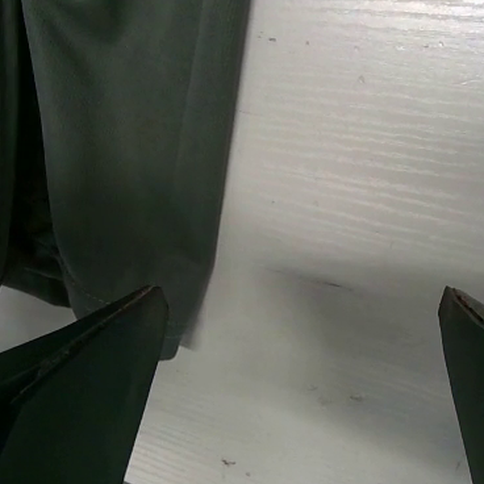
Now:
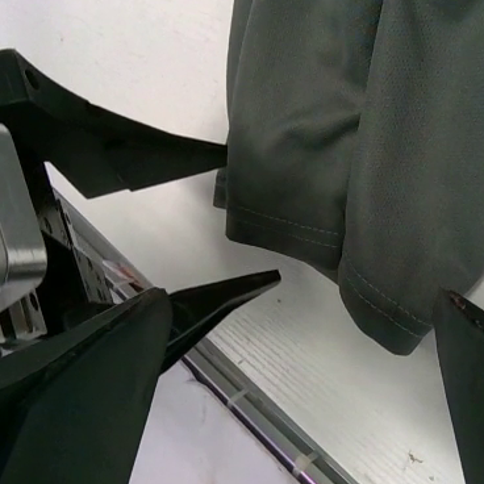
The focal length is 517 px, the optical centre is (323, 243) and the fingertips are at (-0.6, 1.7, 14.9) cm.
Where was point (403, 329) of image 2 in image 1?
[156, 337]
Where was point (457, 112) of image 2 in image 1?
[137, 124]
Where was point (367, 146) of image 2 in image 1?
[61, 178]
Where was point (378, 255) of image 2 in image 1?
[106, 273]
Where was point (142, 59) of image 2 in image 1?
out of view
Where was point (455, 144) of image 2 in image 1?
[146, 154]
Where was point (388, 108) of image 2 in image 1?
[74, 136]
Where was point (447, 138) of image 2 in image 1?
[138, 151]
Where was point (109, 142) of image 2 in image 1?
out of view
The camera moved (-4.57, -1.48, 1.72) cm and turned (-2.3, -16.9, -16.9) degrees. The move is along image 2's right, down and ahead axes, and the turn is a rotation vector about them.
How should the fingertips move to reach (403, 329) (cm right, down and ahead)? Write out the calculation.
Match in image 1: (156, 337)
Lens distortion: small
Corrected for the turn = (156, 337) rotated by (2.3, 16.9, 16.9) degrees = (297, 284)
Disparity in x = 297 − 403 = -106 px
Pixels from centre = 297 − 323 = -26 px
Depth = (focal length × move right − pixels from centre × move ahead) ÷ disparity = (517 × (-4.57) − (-26) × 1.72) ÷ (-106) = (-2362.69 − (-44.72)) ÷ (-106) = -2317.97 ÷ (-106) = 21.9 cm
Right of the camera = (x − centre x) × depth ÷ focal length = (403 − 323) × 21.9 ÷ 517 = 3.4 cm
Down from the camera = (y − centre y) × depth ÷ focal length = (329 − 243) × 21.9 ÷ 517 = 3.6 cm
Offset = (right, down, depth) − fingertips = (3.4, 3.6, 21.9) − (-0.6, 1.7, 14.9) = (4.0, 1.9, 7.0) cm
Between the fingers? no
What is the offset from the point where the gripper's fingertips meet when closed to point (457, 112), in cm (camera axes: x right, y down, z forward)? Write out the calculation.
Match in image 1: (137, 124)
Lens distortion: small
Corrected for the turn = (137, 124) rotated by (2.3, 16.9, 16.9) degrees = (337, 83)
Disparity in x = 337 − 457 = -120 px
Pixels from centre = 337 − 323 = 14 px
Depth = (focal length × move right − pixels from centre × move ahead) ÷ disparity = (517 × (-4.57) − 14 × 1.72) ÷ (-120) = (-2362.69 − 24.08) ÷ (-120) = -2386.77 ÷ (-120) = 19.9 cm
Right of the camera = (x − centre x) × depth ÷ focal length = (457 − 323) × 19.9 ÷ 517 = 5.2 cm
Down from the camera = (y − centre y) × depth ÷ focal length = (112 − 243) × 19.9 ÷ 517 = -5.0 cm
Offset = (right, down, depth) − fingertips = (5.2, -5.0, 19.9) − (-0.6, 1.7, 14.9) = (5.8, -6.7, 5.0) cm
Between the fingers? no
